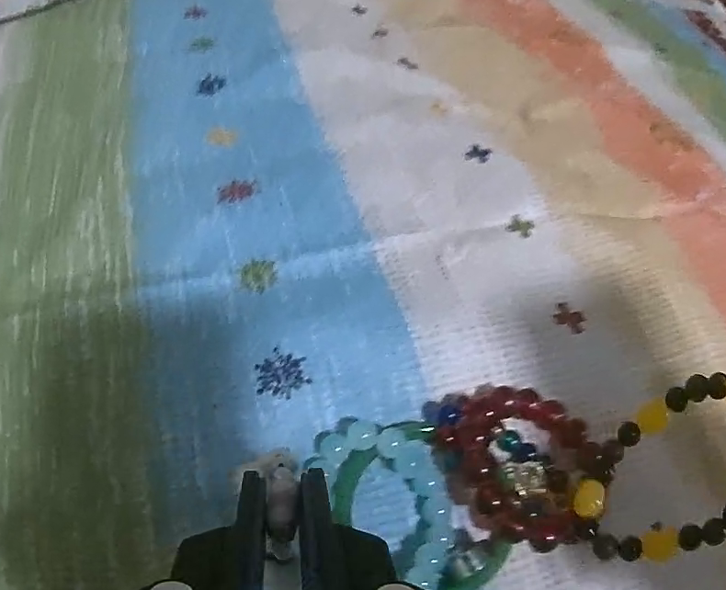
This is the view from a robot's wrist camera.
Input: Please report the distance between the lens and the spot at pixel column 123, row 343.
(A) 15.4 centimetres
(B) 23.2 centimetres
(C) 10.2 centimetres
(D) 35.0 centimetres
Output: (B)
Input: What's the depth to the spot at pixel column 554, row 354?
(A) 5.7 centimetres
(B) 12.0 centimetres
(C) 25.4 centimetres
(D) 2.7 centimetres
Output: (C)
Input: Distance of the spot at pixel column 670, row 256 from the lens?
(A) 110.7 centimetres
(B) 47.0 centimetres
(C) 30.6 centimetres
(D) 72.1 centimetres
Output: (C)
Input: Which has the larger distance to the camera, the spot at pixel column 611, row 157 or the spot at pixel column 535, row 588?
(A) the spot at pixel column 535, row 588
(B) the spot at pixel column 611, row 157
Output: (B)
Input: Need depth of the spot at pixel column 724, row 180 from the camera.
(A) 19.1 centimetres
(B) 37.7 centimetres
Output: (B)
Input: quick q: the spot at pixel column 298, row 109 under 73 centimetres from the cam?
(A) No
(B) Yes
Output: (B)
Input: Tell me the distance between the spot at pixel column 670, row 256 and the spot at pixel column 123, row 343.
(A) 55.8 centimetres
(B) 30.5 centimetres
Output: (B)
